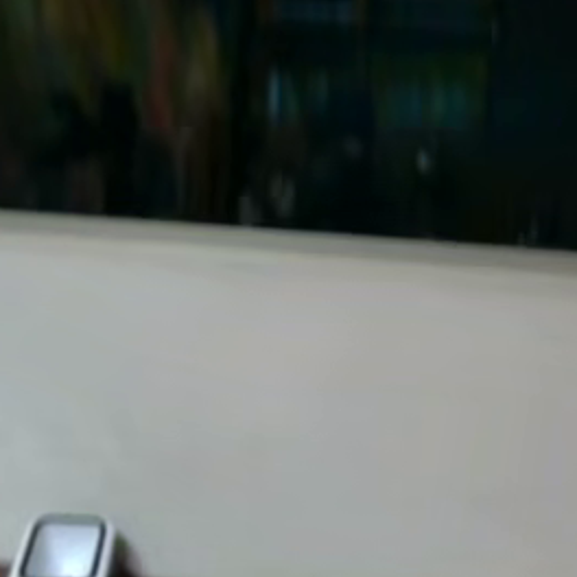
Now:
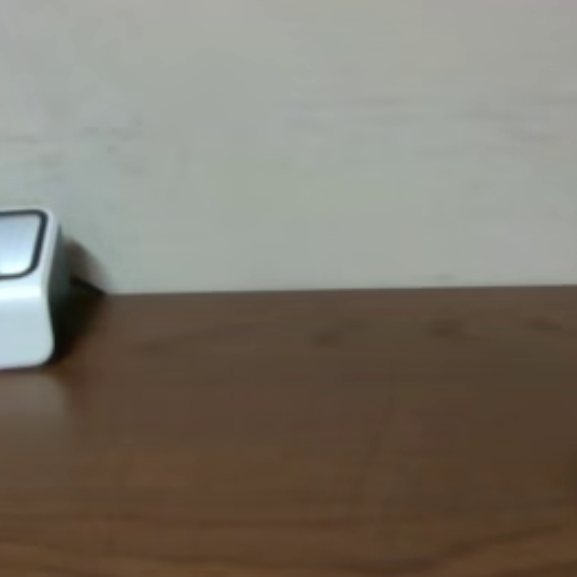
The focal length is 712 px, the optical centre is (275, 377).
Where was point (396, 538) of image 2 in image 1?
out of view
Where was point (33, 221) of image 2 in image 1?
[95, 531]
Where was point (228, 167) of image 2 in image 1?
[253, 504]
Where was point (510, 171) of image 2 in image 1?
[471, 539]
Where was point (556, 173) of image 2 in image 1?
[507, 545]
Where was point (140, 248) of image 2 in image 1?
[174, 550]
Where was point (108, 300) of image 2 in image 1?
out of view
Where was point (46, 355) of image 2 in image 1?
out of view
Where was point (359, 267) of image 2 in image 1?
out of view
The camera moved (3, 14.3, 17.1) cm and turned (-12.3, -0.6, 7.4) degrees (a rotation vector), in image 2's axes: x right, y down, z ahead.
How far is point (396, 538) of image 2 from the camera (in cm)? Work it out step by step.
In image 1: out of view, so can't triangulate
Depth by eye ≈ 35.3 cm
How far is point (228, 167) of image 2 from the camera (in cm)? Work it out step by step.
In image 1: (253, 504)
Lens distortion: small
Corrected for the turn = (253, 504) rotated by (12.3, 0.6, -7.4) degrees = (267, 351)
Parallax in y = 351 − 167 = 184 px
Pixels from centre = 351 − 377 = -26 px
Depth = (focal length × move down − pixels from centre × move ahead) ÷ parallax = (712 × 14.3 − (-26) × 17.1) ÷ 184 = (10181.6 − (-444.6)) ÷ 184 = 10626.2 ÷ 184 = 57.8 cm
